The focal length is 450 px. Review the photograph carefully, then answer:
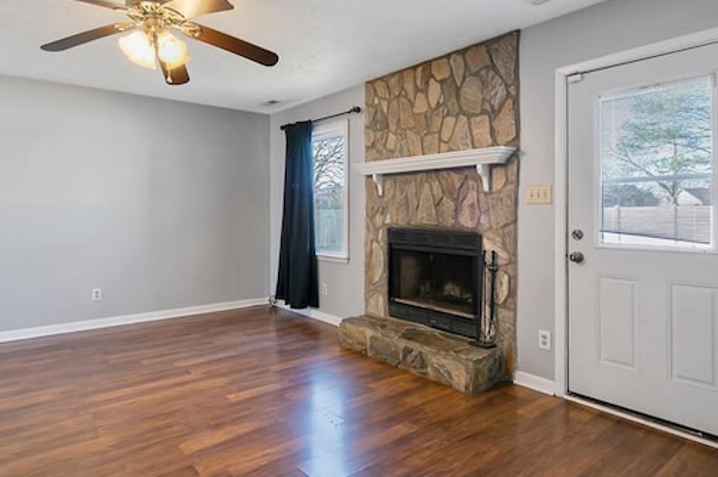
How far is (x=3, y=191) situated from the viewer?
3.93 m

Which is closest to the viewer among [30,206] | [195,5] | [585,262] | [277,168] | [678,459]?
[195,5]

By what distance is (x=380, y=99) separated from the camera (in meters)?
4.29

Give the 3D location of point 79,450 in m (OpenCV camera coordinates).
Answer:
(-1.43, 1.08, 2.21)

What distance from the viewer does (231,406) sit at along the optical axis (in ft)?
9.09

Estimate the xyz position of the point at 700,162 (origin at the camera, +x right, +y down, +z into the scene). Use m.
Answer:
(1.77, -0.40, 2.51)

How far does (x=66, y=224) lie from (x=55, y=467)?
9.72ft

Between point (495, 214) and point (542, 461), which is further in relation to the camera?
point (495, 214)

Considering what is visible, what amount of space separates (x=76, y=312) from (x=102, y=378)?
160cm

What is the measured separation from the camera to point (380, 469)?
2.16m

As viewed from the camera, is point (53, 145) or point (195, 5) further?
point (53, 145)

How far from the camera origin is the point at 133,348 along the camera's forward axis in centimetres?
387

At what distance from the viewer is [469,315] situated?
12.0 ft

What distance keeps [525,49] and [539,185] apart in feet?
3.13

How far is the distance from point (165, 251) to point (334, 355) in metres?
2.45

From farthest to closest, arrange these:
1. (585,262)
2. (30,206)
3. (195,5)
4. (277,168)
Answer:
(277,168) > (30,206) > (585,262) > (195,5)

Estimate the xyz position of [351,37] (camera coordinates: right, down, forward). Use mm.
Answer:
(-60, -1468, 3265)

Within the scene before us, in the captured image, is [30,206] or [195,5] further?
[30,206]

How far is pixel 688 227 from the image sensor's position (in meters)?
2.57

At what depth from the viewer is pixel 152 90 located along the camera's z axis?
4.55 m

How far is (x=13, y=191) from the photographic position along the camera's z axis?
398 centimetres

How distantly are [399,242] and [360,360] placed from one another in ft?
3.65

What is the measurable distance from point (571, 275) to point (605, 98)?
44.1 inches
